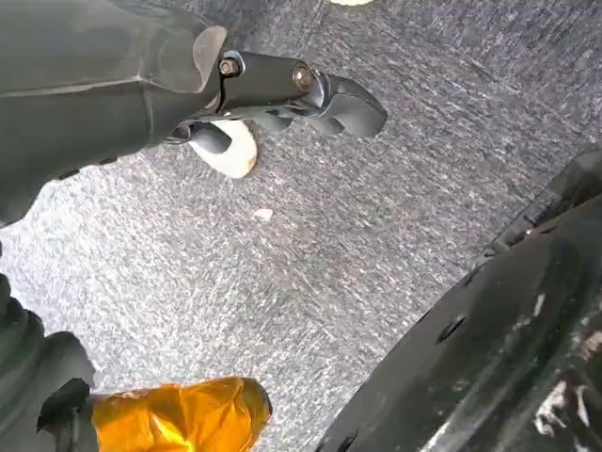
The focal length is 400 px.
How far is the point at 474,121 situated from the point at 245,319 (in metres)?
0.52

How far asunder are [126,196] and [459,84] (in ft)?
2.26

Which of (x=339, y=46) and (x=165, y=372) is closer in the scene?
(x=339, y=46)

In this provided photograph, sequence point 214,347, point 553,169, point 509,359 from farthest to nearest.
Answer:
point 214,347
point 553,169
point 509,359

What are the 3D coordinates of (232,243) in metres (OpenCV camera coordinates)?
(-0.130, 0.033, 0.764)

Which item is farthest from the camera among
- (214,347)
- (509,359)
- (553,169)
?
(214,347)

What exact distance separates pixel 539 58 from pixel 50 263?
1.13 metres

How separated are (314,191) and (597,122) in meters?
0.39

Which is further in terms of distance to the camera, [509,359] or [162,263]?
[162,263]

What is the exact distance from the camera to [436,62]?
0.57m

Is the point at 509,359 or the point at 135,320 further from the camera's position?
the point at 135,320

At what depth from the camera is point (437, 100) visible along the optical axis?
573 mm

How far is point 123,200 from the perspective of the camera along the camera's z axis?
873mm

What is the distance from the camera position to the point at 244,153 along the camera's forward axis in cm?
69.4

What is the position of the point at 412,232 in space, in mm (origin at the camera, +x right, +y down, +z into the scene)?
(167, 9, 615)

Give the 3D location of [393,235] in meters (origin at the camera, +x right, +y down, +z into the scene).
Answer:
(0.142, 0.015, 0.628)

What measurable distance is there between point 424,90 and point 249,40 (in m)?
0.31

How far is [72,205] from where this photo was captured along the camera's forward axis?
0.95m

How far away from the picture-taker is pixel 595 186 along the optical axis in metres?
0.50

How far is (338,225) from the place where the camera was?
0.67m

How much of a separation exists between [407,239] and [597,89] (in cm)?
29.4

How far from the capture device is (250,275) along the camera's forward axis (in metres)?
0.76

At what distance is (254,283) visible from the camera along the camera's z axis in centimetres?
75.4
